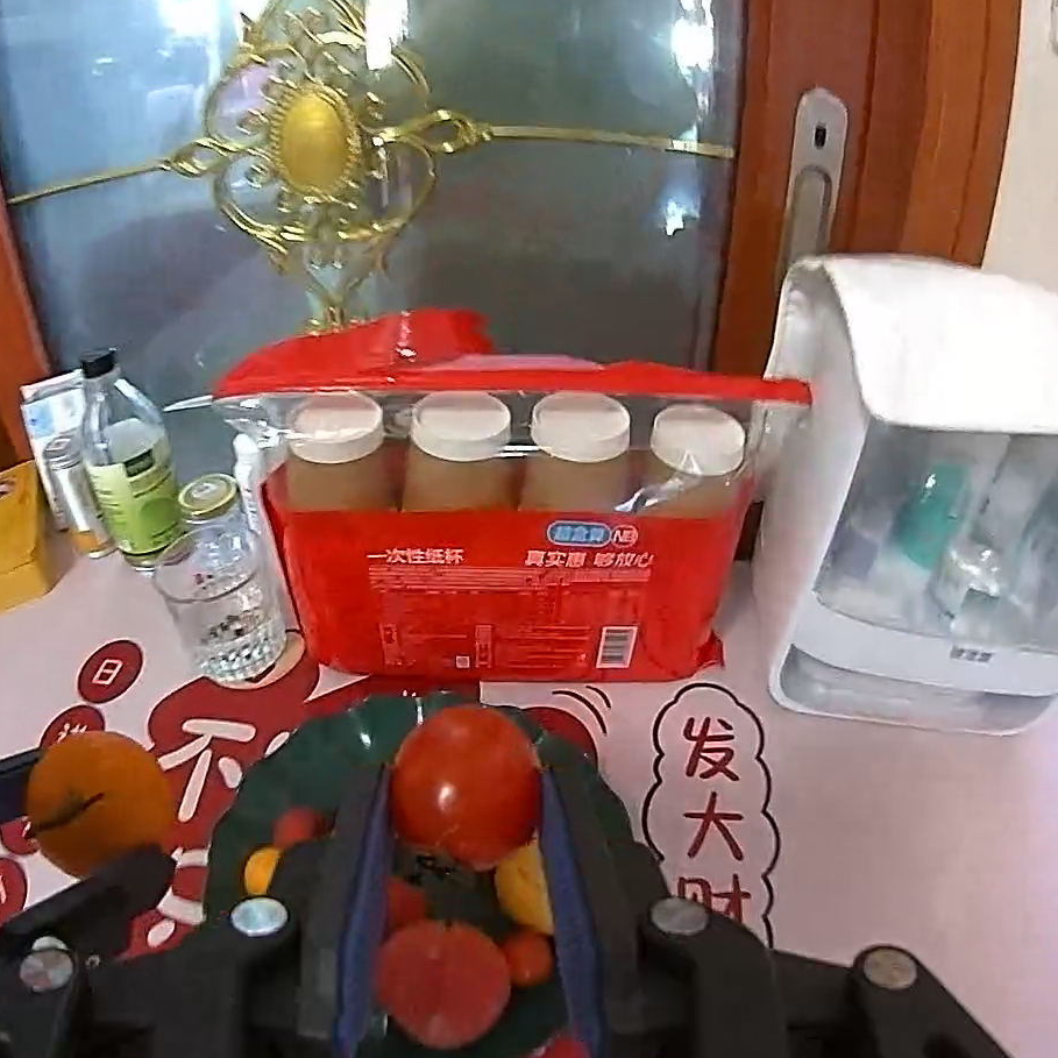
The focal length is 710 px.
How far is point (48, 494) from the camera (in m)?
0.605
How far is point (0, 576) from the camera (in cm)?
53.5
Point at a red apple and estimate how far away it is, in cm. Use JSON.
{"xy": [442, 980], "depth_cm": 28.5}
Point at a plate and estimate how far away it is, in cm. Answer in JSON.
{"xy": [254, 794], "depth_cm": 40.2}
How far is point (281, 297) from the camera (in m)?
0.524
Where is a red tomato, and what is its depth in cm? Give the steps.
Location: (464, 785)
Edge pixels: (444, 855), (493, 709)
Apparent size = √((493 − 444)² + (855 − 709)²) = 154 px
Actual size ≈ 2.6 cm
Depth = focal length × actual size / apparent size = 710 × 2.6 / 154 = 12.0 cm
